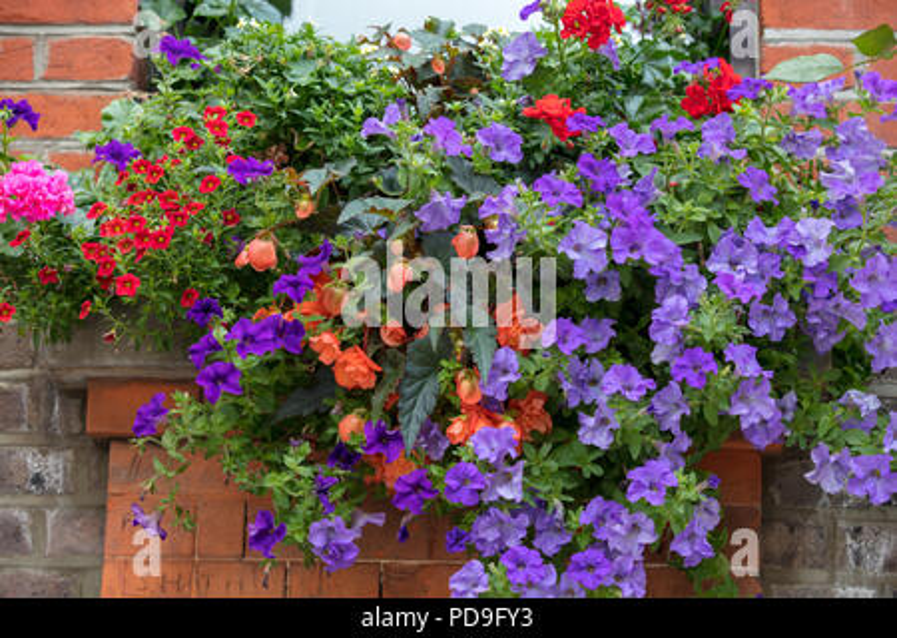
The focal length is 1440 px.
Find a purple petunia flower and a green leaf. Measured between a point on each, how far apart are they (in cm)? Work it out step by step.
Purple petunia flower: at (439, 212), depth ≈ 160.7 cm
Green leaf: at (421, 383), depth ≈ 160.3 cm
Gap in the image plane ≈ 19.3 cm
Depth gap = 160.7 - 160.3 = 0.4 cm
Total distance = √(gap in the image plane² + depth gap²) = √(19.3² + 0.4²) = 19.3 cm
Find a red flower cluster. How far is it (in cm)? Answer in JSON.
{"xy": [555, 114], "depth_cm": 169.6}
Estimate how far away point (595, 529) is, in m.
1.60
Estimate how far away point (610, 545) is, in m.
1.57
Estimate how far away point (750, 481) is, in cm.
179.7
